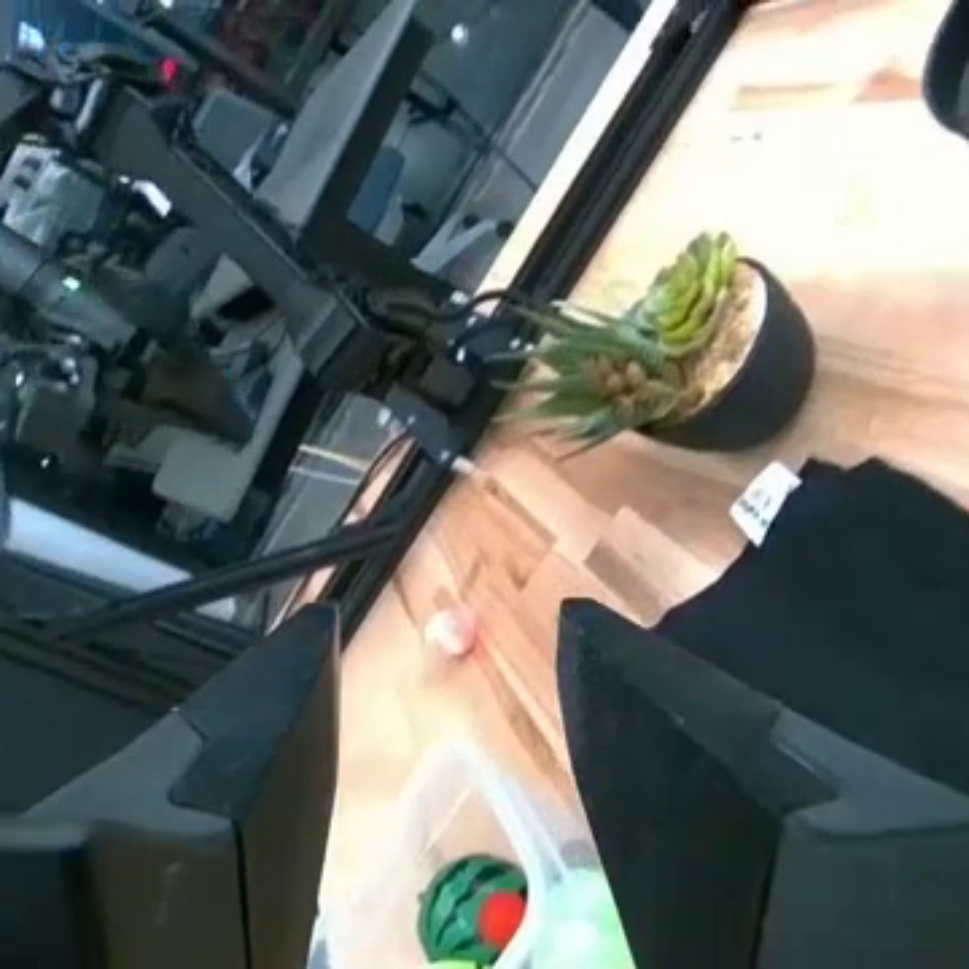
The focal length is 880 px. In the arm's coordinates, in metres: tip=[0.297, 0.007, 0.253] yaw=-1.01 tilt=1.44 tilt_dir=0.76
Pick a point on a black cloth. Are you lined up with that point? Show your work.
Black cloth: at (889, 617)
Going straight down, the gripper lands: right of the image
Gap right in the image: about -0.026 m
Gap up in the image: about 0.171 m
Image right, in the arm's axes = (cos(yaw), sin(yaw)) = (cos(-1.01), sin(-1.01)) = (0.532, -0.847)
Image up, in the arm's axes = (-sin(yaw), cos(yaw)) = (0.847, 0.532)
Move = gap right * image right + gap up * image up = -0.026 * (0.532, -0.847) + 0.171 * (0.847, 0.532) = (0.131, 0.113) m
Target = tip + move = (0.297, 0.007) + (0.131, 0.113) = (0.428, 0.120) m
Distance to move = sqrt(0.131^2 + 0.113^2) = 0.173 m
Lined up (within 0.02 m)? 0.173 >= 0.02, so no
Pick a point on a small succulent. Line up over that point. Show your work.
Small succulent: at (609, 380)
Going straight down, the gripper lands: right of the image
Gap right in the image: about -0.045 m
Gap up in the image: about 0.304 m
Image right, in the arm's axes = (cos(yaw), sin(yaw)) = (cos(-1.01), sin(-1.01)) = (0.532, -0.847)
Image up, in the arm's axes = (-sin(yaw), cos(yaw)) = (0.847, 0.532)
Move = gap right * image right + gap up * image up = -0.045 * (0.532, -0.847) + 0.304 * (0.847, 0.532) = (0.234, 0.200) m
Target = tip + move = (0.297, 0.007) + (0.234, 0.200) = (0.531, 0.207) m
Distance to move = sqrt(0.234^2 + 0.200^2) = 0.308 m
Lined up before the move (within 0.02 m)? 0.308 >= 0.02, so no
